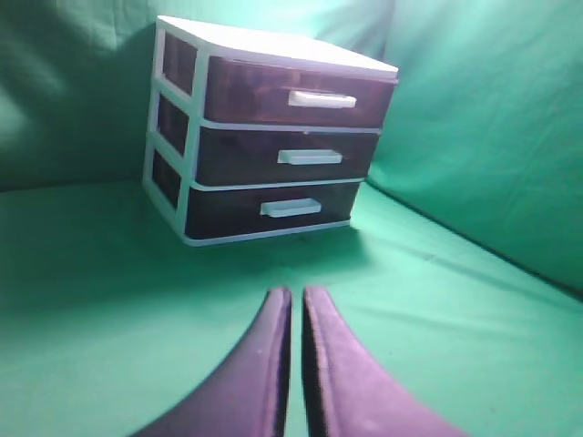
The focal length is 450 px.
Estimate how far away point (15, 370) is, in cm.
41.8
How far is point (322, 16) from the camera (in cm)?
89.2
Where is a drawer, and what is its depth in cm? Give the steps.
Location: (291, 93)
Edges: (294, 124), (302, 69)
Span in the image = sqrt((302 - 294)^2 + (124 - 69)^2) = 56 px
Actual span: about 7.9 cm
Distance = focal length * actual span / span in the image = 450 * 7.9 / 56 = 63.5 cm
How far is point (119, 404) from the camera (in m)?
0.411
